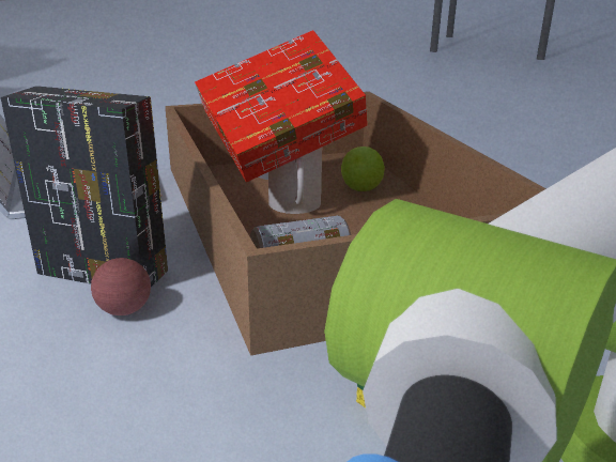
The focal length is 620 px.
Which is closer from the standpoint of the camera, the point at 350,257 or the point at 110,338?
the point at 350,257

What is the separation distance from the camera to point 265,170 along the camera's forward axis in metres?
0.913

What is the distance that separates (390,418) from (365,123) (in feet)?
2.311

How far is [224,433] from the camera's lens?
1.832 feet

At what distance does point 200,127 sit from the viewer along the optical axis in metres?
1.143

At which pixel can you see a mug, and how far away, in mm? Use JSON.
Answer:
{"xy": [296, 185], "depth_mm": 967}

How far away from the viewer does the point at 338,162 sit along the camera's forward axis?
1.210 metres

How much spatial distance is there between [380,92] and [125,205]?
45.65 inches

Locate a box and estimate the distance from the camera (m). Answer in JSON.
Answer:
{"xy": [87, 180], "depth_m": 0.722}

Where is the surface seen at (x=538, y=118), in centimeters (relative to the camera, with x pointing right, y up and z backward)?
(56.2, 27.5, -152.5)

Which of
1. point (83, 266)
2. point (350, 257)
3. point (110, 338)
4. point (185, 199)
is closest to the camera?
point (350, 257)

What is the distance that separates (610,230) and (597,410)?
0.278 metres

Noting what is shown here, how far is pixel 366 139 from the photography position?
1251 mm

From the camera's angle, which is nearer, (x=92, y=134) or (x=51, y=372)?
(x=51, y=372)

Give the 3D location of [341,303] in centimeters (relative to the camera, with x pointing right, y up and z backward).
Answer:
(1.7, -3.6, -30.9)

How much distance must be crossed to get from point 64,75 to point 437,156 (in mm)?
1350

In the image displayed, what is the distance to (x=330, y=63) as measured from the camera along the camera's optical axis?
36.72 inches

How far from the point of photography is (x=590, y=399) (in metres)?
0.555

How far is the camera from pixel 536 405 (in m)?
0.251

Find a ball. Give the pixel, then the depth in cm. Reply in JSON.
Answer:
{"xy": [121, 287], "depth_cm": 69.0}
